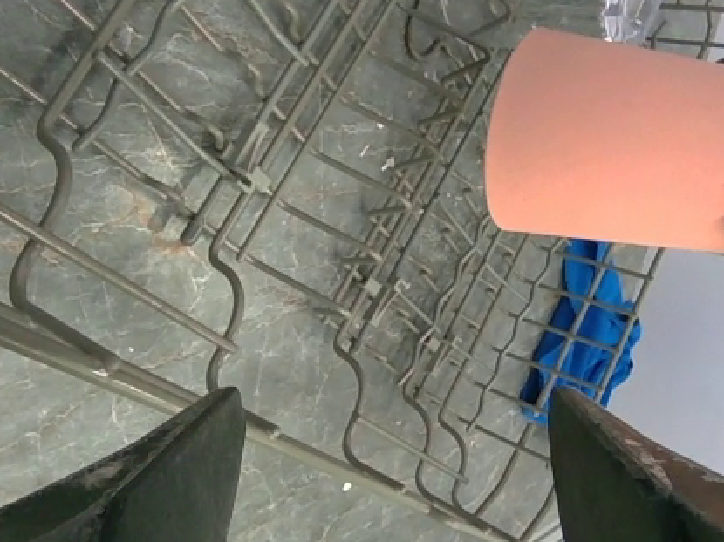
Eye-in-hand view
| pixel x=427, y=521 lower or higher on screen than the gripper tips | Lower. |
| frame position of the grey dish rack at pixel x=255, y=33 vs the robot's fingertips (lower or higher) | Higher. |
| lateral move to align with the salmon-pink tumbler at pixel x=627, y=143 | 8.5 cm right. |
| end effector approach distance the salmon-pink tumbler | 12.2 cm. |
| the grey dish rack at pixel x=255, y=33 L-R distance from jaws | 5.6 cm left. |
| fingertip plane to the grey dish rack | 17.9 cm. |
